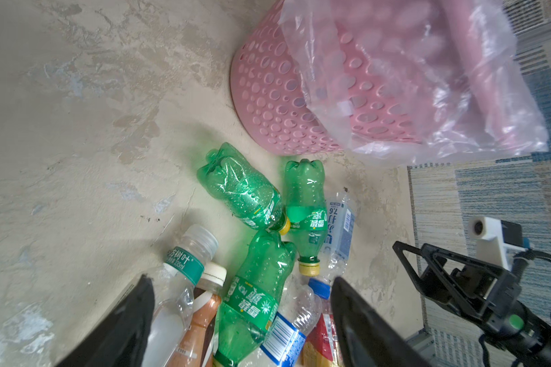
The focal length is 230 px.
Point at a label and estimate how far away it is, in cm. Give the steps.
Pixel: (249, 300)
Endpoints: (229, 289), (274, 317)
Size in the image = sqrt((274 - 229)^2 + (317 - 289)^2) = 53 px
Physical size: about 5.8 cm
Depth = focal length * physical size / size in the image = 230 * 5.8 / 53 = 25.2 cm
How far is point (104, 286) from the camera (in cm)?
22.0
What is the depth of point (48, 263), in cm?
20.0
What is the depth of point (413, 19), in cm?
13.8
